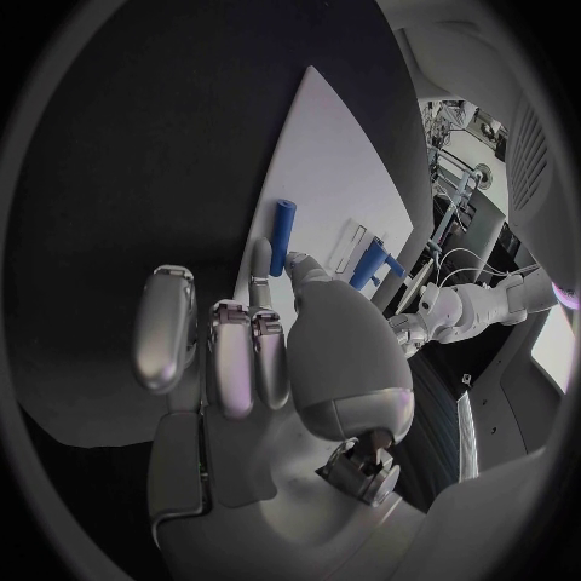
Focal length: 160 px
1. For this image, determine the depth of the board @ <328, 159>. (Unit: meters)
0.113 meters.
2. Which is at less depth: the spot at pixel <270, 197> or the spot at pixel <201, 196>?
The spot at pixel <201, 196>.
3. How far does the spot at pixel <253, 222> lie from the point of view of this shot (meters)?
0.114 meters.
4. Give me the range from the camera to the blue peg @ <283, 231>. (Unit: meters)
0.115 meters.
5. The spot at pixel <408, 207> is how far from the camera (meters)?
0.253 meters.
6. Please report the distance between the lens and the spot at pixel <254, 161>. (Unit: meters)
0.091 meters.
7. How far from the camera would you say the spot at pixel <268, 173> is (meters)?
0.099 meters.
